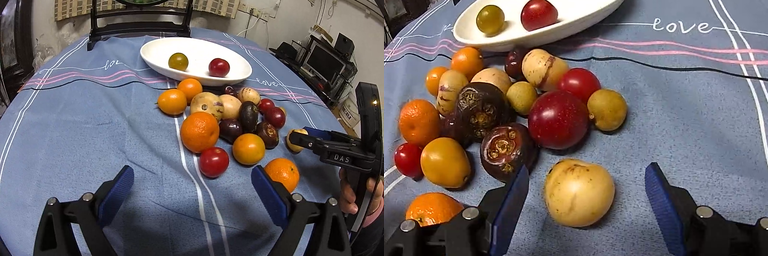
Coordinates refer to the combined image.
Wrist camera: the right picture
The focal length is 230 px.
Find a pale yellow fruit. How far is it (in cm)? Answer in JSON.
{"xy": [579, 192], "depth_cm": 10.2}
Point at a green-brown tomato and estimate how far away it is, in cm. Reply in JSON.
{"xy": [490, 19], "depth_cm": 25.5}
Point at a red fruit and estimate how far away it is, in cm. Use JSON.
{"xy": [539, 13], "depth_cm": 21.9}
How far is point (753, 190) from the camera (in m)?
0.106
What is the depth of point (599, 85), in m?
0.171
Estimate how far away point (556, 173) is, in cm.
11.2
